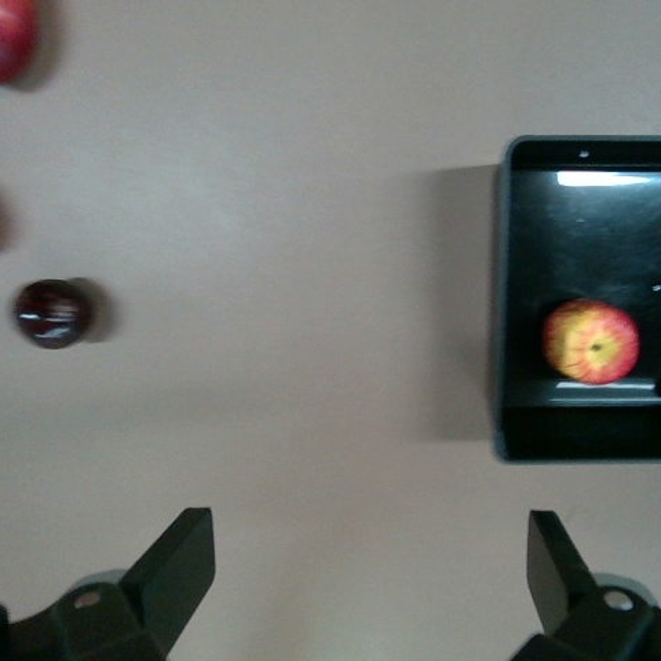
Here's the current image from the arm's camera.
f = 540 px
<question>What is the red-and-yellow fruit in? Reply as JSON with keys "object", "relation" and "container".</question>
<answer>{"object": "red-and-yellow fruit", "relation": "in", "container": "black bin"}</answer>
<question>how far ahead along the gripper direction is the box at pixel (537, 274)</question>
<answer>~325 millimetres</answer>
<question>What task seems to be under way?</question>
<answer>Sorting or picking up fruit</answer>
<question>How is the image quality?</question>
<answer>Slightly soft and grainy</answer>
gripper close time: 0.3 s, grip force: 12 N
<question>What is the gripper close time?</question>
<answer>0.3 s</answer>
